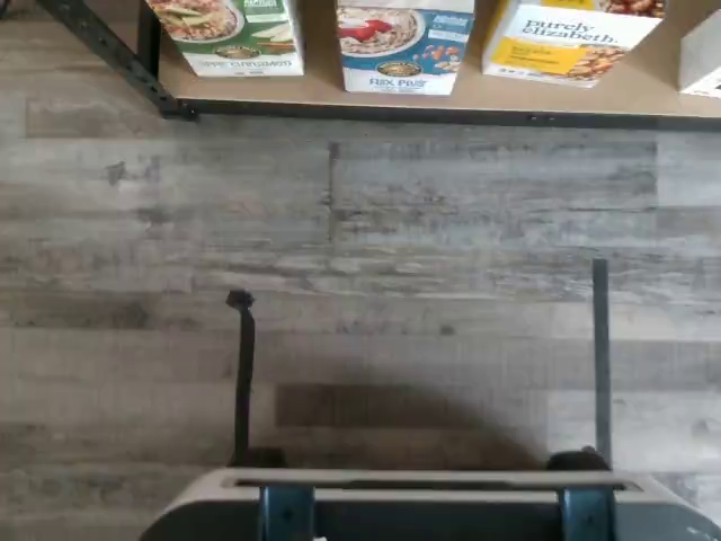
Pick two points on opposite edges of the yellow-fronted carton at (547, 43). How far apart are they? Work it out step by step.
Real span ≈ 15.7 cm
Endpoints: (487, 43), (639, 43)
Span in pixels = 639 - 487 = 152 px
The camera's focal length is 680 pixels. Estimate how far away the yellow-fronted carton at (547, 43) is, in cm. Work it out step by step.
Distance from the camera = focal length · real span / span in pixels = 680 · 15.7 / 152 = 70.2 cm
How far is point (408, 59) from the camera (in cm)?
70.6
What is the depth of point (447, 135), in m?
0.89
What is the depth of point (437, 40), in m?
0.66
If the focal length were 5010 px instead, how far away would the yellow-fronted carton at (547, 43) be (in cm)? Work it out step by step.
Distance from the camera = focal length · real span / span in pixels = 5010 · 15.7 / 152 = 517.5 cm
